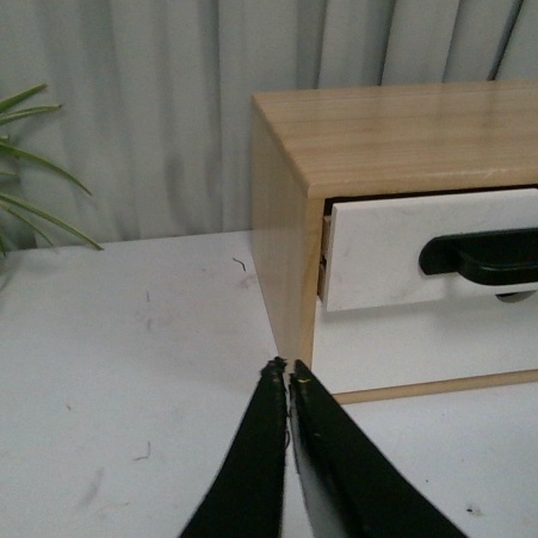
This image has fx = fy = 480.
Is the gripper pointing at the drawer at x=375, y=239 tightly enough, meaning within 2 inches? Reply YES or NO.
NO

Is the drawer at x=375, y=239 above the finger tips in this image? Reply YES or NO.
YES

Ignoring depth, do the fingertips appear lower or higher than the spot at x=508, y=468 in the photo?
higher

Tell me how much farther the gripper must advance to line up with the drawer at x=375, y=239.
approx. 0.190 meters

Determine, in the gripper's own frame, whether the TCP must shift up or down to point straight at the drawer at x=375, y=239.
down

